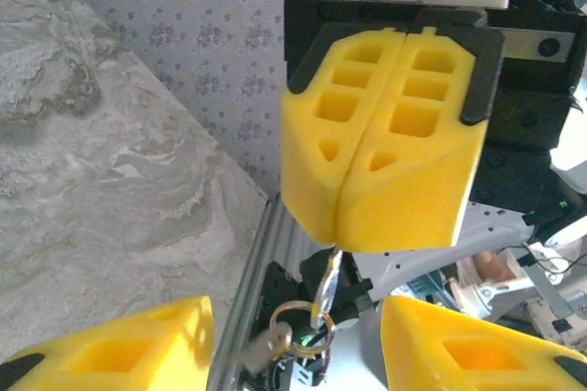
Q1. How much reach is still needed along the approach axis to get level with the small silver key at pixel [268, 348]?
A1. 252 millimetres

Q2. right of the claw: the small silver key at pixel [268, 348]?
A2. nope

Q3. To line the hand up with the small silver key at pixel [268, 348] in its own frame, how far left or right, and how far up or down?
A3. left 32 millimetres, down 313 millimetres

